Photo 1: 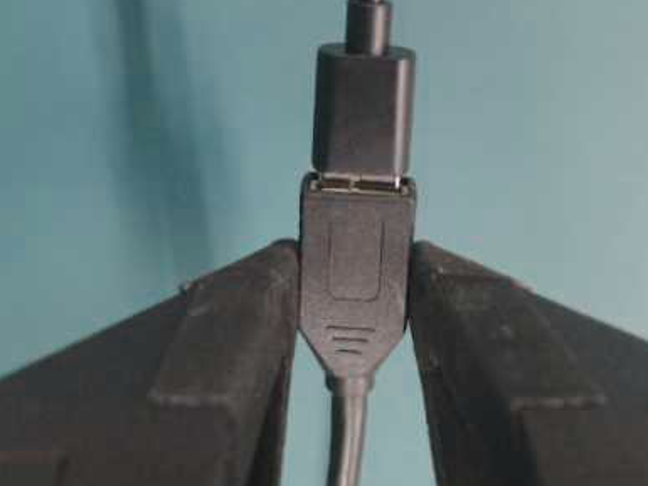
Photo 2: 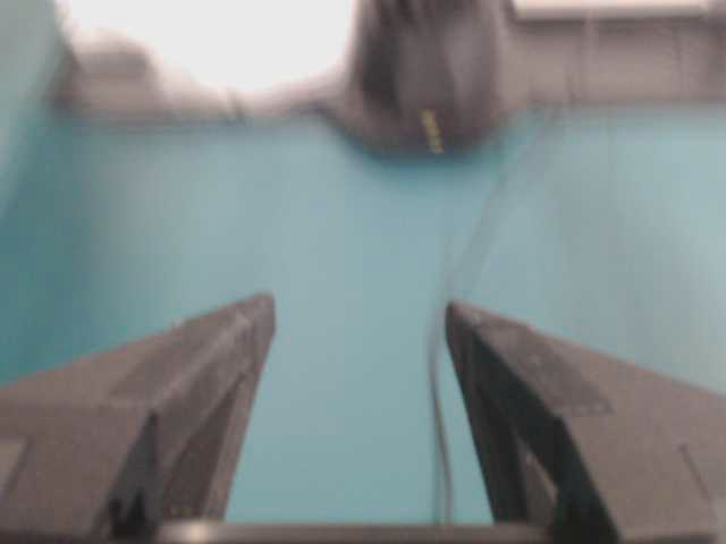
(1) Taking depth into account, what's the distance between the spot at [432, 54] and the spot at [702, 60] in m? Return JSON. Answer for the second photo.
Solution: {"result_m": 0.259}
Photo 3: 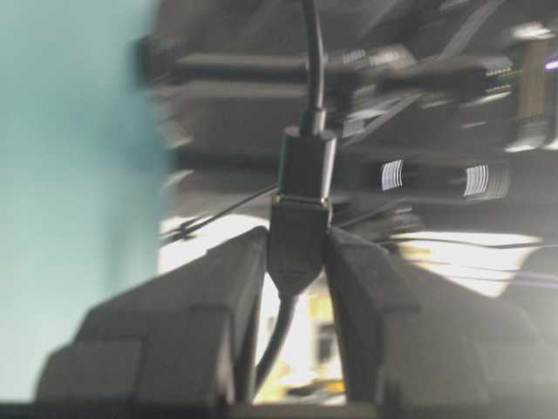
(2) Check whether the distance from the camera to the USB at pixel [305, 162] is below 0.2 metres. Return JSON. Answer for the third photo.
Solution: {"result": true}
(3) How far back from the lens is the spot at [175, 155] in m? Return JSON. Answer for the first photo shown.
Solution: {"result_m": 0.184}
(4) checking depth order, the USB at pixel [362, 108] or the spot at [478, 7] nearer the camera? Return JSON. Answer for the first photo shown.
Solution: {"result": "USB at pixel [362, 108]"}
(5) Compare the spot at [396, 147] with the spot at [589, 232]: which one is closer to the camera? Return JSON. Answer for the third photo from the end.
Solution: {"result": "spot at [396, 147]"}
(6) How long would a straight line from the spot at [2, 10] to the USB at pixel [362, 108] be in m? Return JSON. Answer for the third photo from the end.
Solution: {"result_m": 0.062}
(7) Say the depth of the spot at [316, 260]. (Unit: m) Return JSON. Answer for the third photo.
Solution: {"result_m": 0.158}
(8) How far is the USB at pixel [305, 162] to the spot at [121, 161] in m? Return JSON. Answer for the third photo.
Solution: {"result_m": 0.239}
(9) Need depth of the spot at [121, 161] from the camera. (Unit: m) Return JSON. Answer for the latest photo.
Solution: {"result_m": 0.367}
